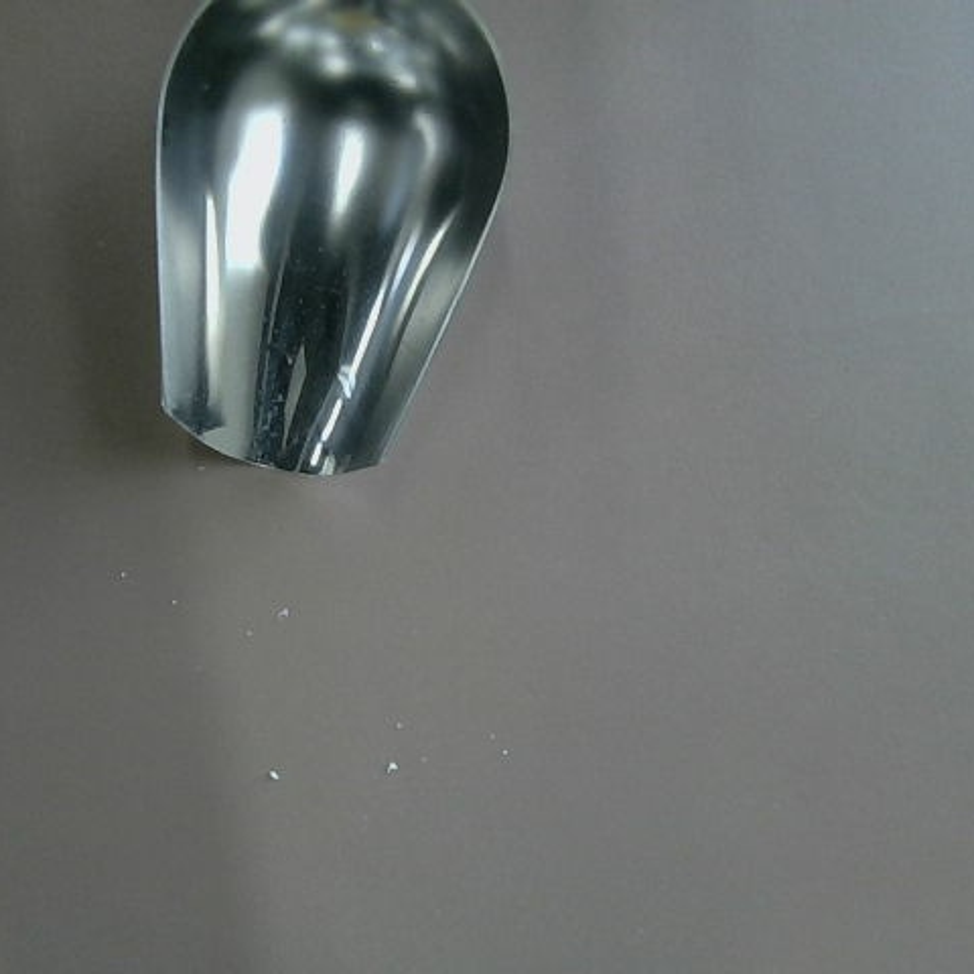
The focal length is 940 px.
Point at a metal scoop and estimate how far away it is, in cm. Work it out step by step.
Pixel: (333, 130)
Opposite edges: (159, 237), (481, 237)
Span in pixels = 481 - 159 = 322 px
Actual span ≈ 9.3 cm
Depth = focal length · actual span / span in pixels = 940 · 9.3 / 322 = 27.1 cm
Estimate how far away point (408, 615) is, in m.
0.306
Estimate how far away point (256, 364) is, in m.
0.281
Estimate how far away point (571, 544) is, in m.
0.304
